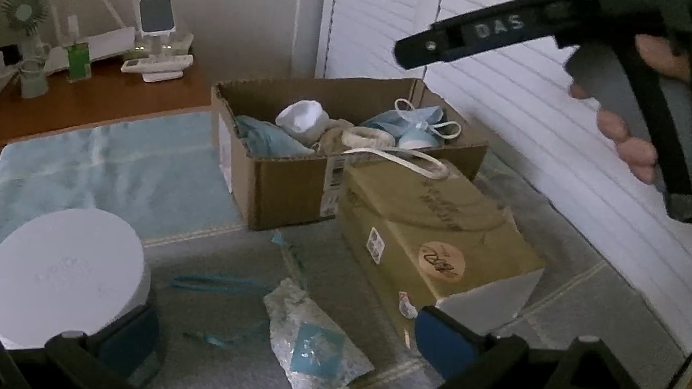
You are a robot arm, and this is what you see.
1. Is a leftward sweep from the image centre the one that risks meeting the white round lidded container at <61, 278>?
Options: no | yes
yes
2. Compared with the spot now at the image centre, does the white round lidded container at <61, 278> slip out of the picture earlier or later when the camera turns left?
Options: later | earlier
later
